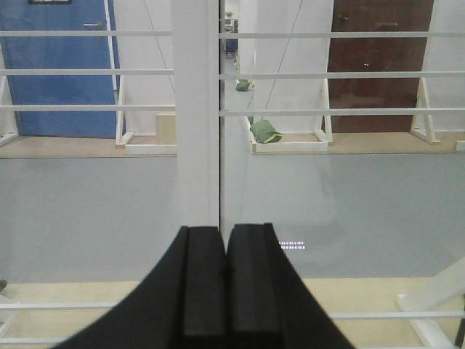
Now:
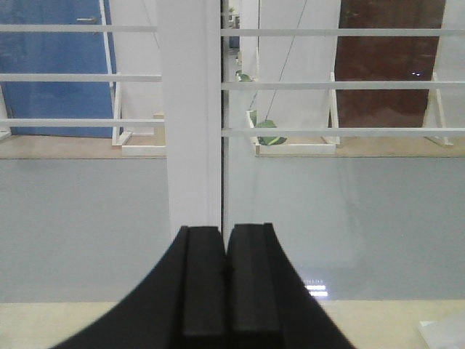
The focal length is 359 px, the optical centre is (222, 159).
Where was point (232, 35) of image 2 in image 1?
[231, 40]
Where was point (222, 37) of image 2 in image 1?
[219, 40]
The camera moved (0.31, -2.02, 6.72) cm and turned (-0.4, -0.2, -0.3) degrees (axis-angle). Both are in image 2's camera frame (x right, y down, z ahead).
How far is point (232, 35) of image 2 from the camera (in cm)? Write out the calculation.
Same point in image 1: (231, 40)
Lens distortion: small
Without the rotation = (231, 40) rotated by (0.4, 0.2, 0.3) degrees = (233, 37)
Disparity in y = 37 − 35 = 2 px, too small to triangulate
Depth by eye ≈ 48.0 cm
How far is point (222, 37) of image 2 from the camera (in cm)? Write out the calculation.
Same point in image 1: (219, 40)
Lens distortion: small
Without the rotation = (219, 40) rotated by (0.4, 0.2, 0.3) degrees = (221, 37)
Disparity in x = 221 − 222 = -1 px, too small to triangulate
Depth by eye ≈ 47.6 cm
